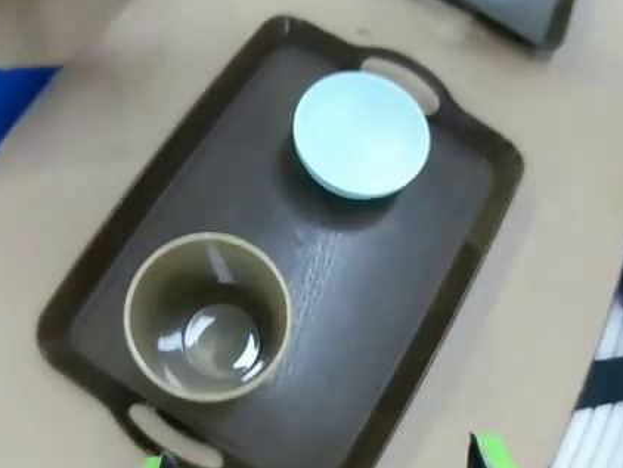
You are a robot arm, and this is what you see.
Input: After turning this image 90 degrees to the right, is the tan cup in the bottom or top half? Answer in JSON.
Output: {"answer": "top"}
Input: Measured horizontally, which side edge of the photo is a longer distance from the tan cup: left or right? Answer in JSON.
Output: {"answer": "right"}
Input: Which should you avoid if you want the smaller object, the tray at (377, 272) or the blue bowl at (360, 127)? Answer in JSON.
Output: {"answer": "the tray"}
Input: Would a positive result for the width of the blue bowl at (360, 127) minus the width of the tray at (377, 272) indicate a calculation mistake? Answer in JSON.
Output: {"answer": "yes"}
